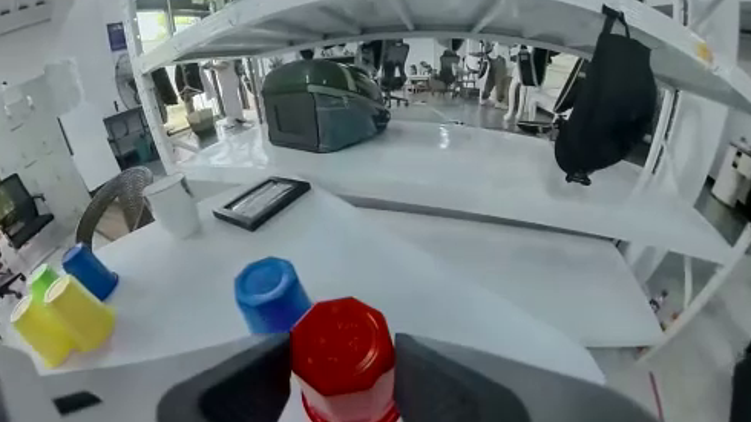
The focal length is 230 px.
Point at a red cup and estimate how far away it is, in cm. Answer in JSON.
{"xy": [344, 358], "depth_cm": 9.8}
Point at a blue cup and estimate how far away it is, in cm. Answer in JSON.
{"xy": [272, 300], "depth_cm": 14.5}
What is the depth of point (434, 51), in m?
3.47
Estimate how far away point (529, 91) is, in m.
2.36
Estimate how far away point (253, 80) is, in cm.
102.8
